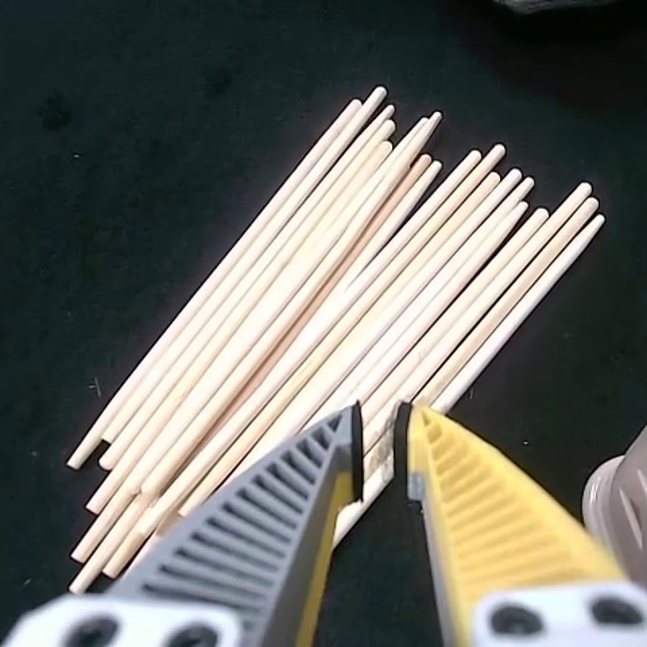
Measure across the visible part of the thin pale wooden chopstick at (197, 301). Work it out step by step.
Physical size ≈ 19.5 cm
Endpoints: (69, 466), (354, 100)
Apparent size = √((354 - 69)² + (466 - 100)²) = 464 px
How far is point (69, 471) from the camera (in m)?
0.20
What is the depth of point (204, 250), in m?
0.25
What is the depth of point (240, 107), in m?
0.30
